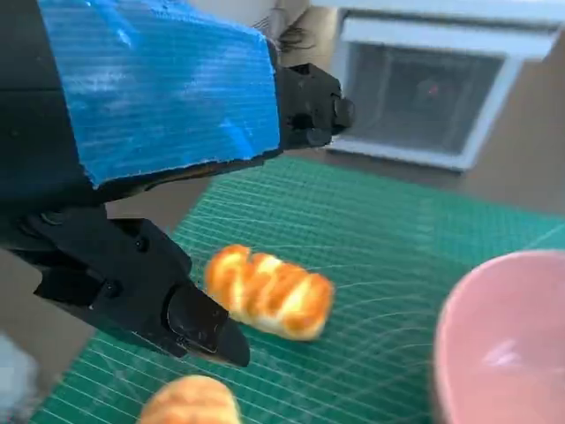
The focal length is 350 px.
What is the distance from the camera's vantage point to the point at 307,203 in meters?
0.408

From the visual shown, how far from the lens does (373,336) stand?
0.972 ft

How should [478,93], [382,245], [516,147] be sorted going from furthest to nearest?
[516,147] > [478,93] > [382,245]

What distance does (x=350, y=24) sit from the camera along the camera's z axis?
806mm

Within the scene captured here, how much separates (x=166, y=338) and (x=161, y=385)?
21.7 cm

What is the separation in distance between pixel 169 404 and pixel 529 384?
0.854 ft

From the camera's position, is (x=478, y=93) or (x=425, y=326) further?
(x=478, y=93)

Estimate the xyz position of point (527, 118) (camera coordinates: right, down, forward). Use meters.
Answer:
(1.257, -0.487, 1.751)

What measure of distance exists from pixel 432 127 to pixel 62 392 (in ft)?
4.801

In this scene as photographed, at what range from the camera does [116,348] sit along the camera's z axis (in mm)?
290

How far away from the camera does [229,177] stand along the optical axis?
0.444 meters

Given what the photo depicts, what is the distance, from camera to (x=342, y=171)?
1.472ft

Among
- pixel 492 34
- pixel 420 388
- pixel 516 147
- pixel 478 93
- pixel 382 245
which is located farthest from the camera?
pixel 516 147

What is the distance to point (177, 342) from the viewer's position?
9.2cm

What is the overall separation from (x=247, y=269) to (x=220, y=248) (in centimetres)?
7.3

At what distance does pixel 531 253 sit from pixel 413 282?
116 millimetres

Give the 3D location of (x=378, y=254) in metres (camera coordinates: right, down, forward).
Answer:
(0.099, 0.042, 0.355)

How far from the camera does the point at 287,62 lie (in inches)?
86.38

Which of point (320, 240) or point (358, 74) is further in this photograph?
point (358, 74)

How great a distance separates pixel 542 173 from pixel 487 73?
0.589 metres

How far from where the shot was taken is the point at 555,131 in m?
1.684

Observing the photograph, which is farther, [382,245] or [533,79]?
[533,79]

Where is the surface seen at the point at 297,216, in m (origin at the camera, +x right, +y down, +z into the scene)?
(0.019, 0.003, 0.393)
